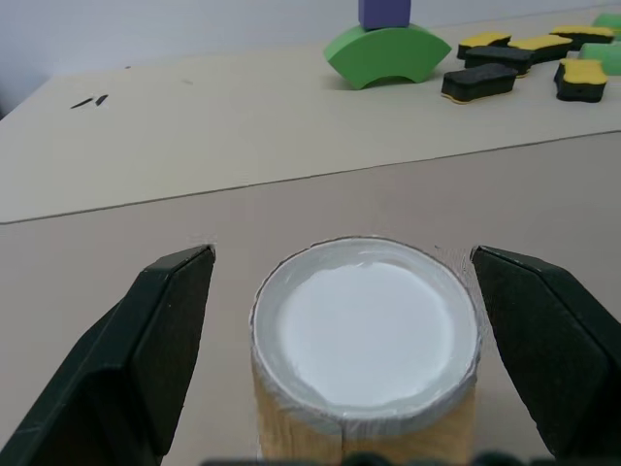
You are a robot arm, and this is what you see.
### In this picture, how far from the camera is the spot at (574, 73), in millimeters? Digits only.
353

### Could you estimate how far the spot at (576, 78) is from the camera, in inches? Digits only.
13.6

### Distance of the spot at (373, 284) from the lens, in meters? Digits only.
0.090

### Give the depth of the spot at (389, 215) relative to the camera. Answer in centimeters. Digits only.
24.0

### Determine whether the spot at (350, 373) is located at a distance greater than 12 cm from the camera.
no

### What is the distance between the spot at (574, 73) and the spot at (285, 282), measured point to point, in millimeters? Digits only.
399

